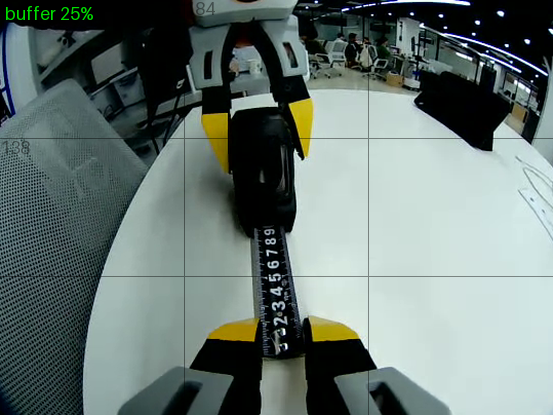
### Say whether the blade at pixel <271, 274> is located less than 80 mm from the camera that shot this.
nope

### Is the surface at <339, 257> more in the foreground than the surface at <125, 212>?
yep

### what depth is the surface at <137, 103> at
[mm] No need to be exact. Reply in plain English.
The depth is 1063 mm.

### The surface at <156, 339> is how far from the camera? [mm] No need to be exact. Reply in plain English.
Approximately 114 mm.

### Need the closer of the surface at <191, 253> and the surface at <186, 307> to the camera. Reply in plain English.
The surface at <186, 307> is closer.

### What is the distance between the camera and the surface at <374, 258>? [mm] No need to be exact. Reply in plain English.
Approximately 149 mm.

